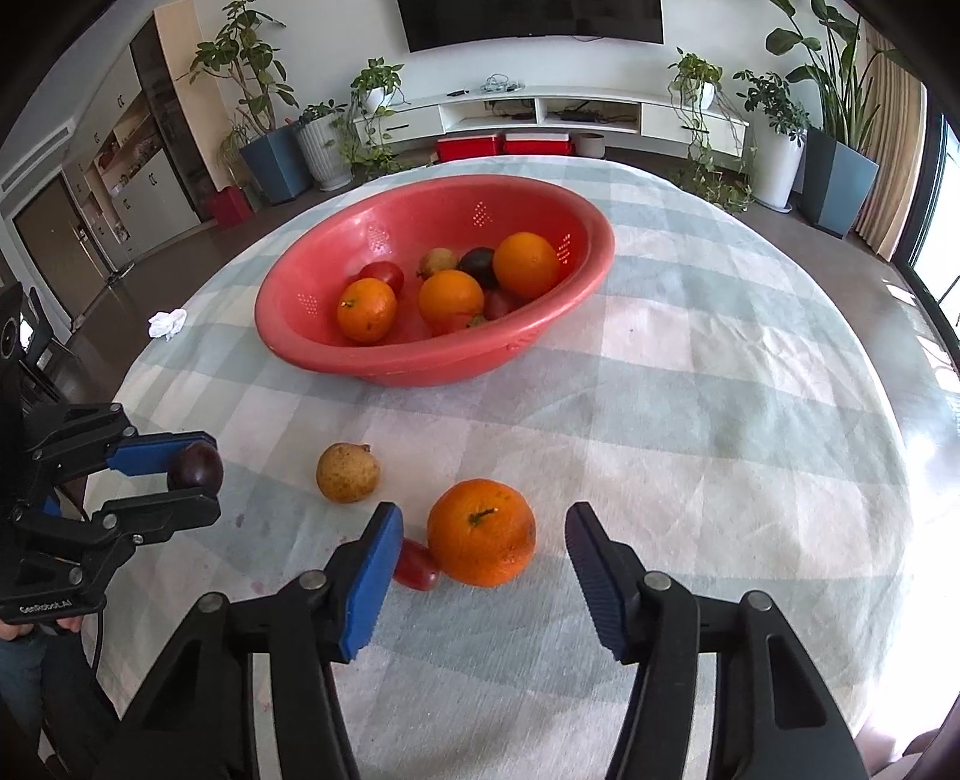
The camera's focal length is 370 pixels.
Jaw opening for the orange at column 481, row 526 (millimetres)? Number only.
37

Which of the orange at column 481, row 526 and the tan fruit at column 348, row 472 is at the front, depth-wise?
orange

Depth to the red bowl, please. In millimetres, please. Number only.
239

